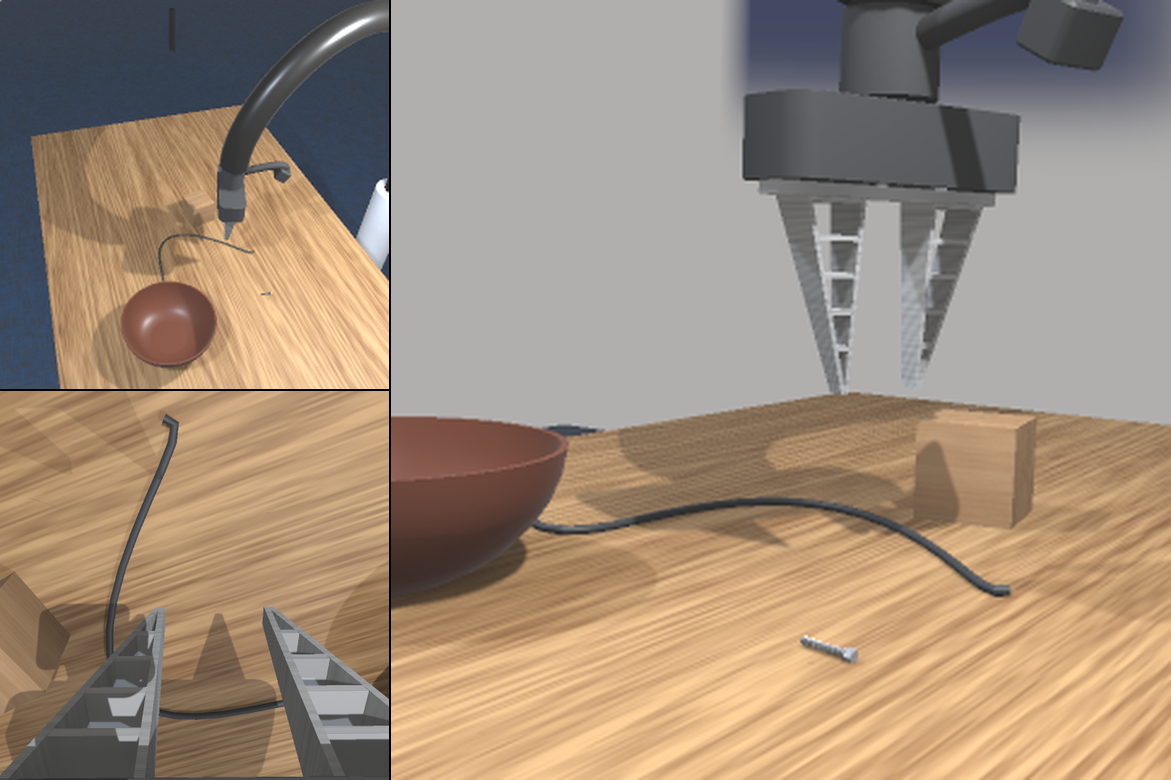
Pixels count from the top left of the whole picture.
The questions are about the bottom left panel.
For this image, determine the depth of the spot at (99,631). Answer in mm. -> around 255 millimeters
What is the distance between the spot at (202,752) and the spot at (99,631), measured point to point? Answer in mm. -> around 131 millimeters
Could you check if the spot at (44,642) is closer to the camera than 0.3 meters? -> yes
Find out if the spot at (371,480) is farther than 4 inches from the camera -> yes
